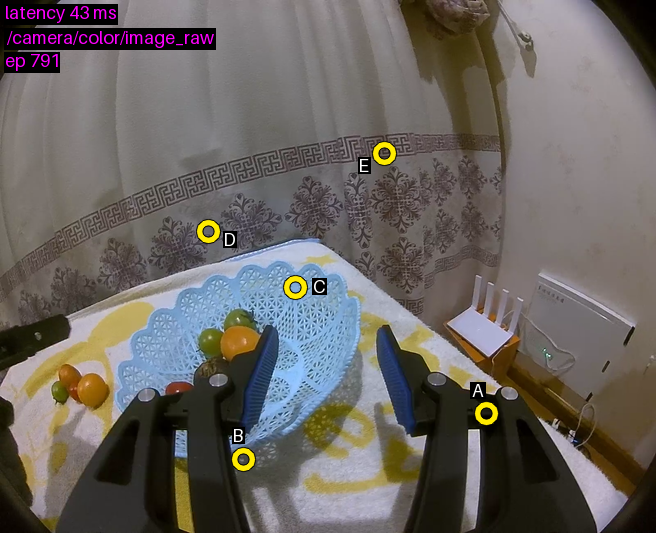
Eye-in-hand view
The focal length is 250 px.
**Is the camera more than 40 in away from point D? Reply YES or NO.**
NO

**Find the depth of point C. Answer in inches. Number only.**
10.1

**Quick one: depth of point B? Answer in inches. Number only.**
5.0

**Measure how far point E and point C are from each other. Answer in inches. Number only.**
14.4

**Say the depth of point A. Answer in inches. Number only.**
2.3

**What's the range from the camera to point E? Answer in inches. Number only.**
18.5

